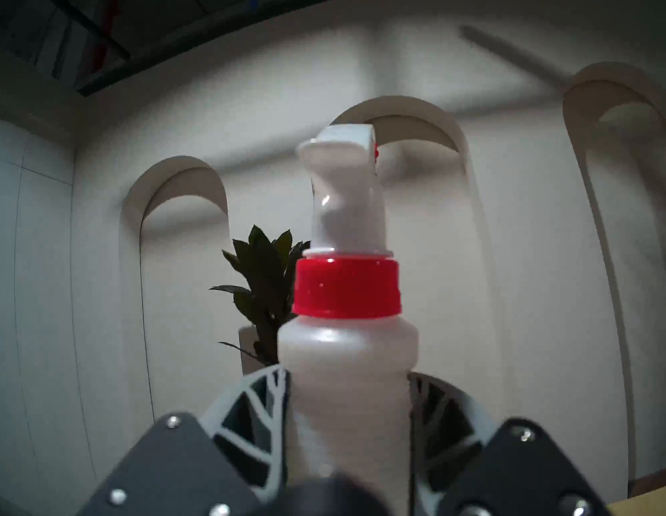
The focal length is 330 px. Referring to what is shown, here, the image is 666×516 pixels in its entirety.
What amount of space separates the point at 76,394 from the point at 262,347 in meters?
1.42

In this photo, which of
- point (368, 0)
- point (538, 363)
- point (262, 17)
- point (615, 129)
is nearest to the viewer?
point (538, 363)

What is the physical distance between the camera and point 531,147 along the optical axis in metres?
1.45

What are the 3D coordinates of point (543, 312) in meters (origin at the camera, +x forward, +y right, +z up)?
(1.322, 0.928, -0.234)

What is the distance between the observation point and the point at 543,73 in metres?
1.49

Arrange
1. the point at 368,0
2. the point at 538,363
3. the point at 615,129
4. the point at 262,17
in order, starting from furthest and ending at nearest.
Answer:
1. the point at 262,17
2. the point at 368,0
3. the point at 615,129
4. the point at 538,363

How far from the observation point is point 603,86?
1.56 metres

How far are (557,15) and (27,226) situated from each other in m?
3.32

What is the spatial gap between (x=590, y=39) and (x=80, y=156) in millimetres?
3342

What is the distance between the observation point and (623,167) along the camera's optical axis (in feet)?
4.87

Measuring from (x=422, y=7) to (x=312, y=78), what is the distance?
766 millimetres

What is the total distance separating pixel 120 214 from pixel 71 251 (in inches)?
18.72

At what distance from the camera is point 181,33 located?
201.8 cm

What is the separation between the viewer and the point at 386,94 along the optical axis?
1.67 m

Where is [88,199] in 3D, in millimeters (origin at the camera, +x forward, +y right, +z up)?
(2057, -1651, 402)

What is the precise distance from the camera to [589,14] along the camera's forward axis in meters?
1.47

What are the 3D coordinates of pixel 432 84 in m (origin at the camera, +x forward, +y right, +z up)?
(1.618, 0.507, 0.901)

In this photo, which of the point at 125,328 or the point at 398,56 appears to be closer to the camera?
the point at 398,56

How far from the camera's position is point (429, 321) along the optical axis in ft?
5.30

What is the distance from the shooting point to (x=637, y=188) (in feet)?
4.75

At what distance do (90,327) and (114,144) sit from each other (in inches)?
48.20

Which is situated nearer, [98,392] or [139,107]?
[98,392]

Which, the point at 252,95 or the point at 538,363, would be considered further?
the point at 252,95
